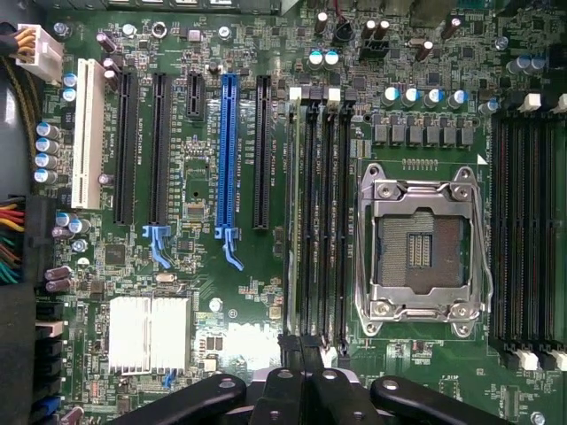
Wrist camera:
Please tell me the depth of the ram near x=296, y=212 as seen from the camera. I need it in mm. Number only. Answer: 209
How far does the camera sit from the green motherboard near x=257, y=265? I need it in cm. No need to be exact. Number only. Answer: 21
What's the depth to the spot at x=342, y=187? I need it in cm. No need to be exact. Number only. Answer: 21
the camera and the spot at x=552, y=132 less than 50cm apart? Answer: Yep
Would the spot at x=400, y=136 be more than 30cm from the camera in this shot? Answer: Nope
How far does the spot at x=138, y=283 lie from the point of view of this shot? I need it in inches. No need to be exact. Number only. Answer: 8
